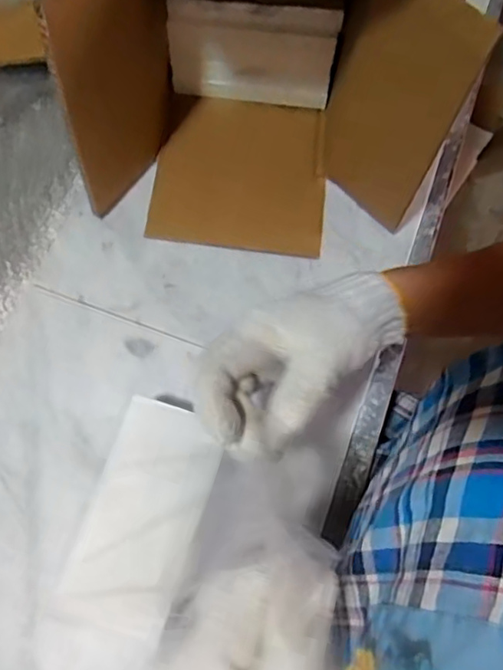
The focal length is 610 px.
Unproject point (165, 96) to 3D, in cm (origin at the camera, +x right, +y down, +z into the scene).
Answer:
(-8.3, -22.9, 58.5)

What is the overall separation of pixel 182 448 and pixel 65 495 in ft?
0.384

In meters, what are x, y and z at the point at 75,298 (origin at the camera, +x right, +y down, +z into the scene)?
(-0.155, -0.032, 0.530)

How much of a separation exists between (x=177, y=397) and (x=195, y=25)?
0.330 m

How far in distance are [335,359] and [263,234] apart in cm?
29.5

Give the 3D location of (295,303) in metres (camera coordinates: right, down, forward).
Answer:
(0.026, -0.018, 0.358)

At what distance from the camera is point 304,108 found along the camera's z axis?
0.610 m

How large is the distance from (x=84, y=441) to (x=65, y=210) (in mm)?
225

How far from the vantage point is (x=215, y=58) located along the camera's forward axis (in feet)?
1.862

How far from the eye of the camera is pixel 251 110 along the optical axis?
608 millimetres

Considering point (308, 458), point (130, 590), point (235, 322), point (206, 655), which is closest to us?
point (206, 655)

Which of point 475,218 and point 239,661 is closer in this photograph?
point 239,661

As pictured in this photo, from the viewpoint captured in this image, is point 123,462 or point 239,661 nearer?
point 239,661

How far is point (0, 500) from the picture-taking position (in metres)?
0.458

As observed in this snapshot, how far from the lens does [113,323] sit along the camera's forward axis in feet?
1.706

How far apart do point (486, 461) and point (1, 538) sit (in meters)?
0.373

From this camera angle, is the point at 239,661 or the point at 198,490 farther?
the point at 198,490

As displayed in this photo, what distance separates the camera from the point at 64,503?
465mm

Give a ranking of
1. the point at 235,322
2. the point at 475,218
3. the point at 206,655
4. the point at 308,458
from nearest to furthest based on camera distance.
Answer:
1. the point at 206,655
2. the point at 308,458
3. the point at 235,322
4. the point at 475,218

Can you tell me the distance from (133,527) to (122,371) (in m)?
0.147

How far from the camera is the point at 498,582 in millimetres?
191

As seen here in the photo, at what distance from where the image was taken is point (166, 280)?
1.756ft

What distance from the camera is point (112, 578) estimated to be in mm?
386
